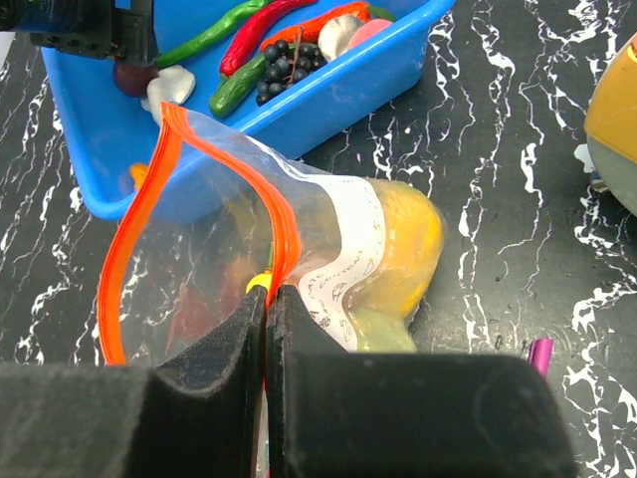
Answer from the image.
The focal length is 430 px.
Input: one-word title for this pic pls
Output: Bagging
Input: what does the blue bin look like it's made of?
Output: Molded plastic
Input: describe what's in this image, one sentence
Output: A dark gripper holds the edge of a clear zip bag with items inside, next to a blue bin of toy-like fruit and vegetables on a black surface with white marbling.
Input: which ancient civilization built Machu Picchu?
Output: Machu Picchu was built by the Inca in the 15th century.
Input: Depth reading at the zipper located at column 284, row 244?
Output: Close to 14.6cm.
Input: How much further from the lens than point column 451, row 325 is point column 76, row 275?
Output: About 12.8cm.
